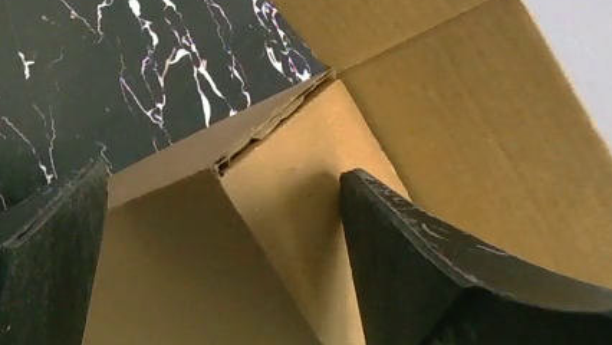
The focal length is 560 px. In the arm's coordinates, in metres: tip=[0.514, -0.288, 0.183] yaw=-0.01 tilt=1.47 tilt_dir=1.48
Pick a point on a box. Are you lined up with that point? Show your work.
Box: pixel (224, 341)
Going straight down, the gripper lands at: (224, 182)
Offset right in the image ≈ 0.014 m
Offset up in the image ≈ -0.036 m
Image right, in the arm's axes = (cos(yaw), sin(yaw)) = (cos(-0.01), sin(-0.01)) = (1.000, -0.010)
Image up, in the arm's axes = (-sin(yaw), cos(yaw)) = (0.010, 1.000)
Move = offset right × image right + offset up × image up = 0.014 × (1.000, -0.010) + (-0.036) × (0.010, 1.000) = (0.014, -0.036) m
Target = tip + move = (0.514, -0.288) + (0.014, -0.036) = (0.528, -0.324) m
Distance to move = √(0.014² + (-0.036)²) = 0.039 m
Lined up (within 0.02 m)? 0.039 ≥ 0.02, so no
